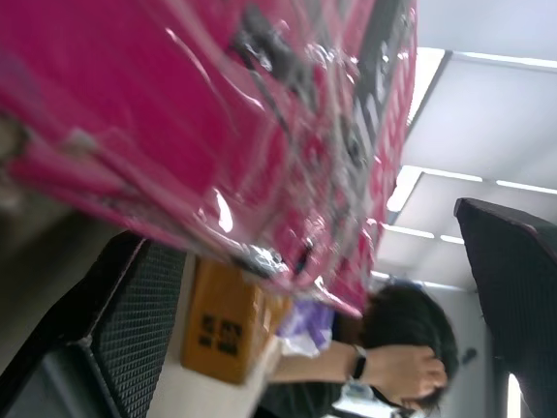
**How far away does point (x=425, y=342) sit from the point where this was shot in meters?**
That's 0.831 meters.

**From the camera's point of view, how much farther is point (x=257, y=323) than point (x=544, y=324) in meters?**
Roughly 0.081 meters.

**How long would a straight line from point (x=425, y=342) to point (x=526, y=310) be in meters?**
Best guess: 0.856 meters.

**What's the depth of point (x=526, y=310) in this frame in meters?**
Looks like 0.069 meters.

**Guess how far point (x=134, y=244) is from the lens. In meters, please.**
Approximately 0.074 meters.

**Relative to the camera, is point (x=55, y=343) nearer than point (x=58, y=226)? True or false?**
True

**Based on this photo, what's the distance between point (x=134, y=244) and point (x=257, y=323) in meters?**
roughly 0.082 meters

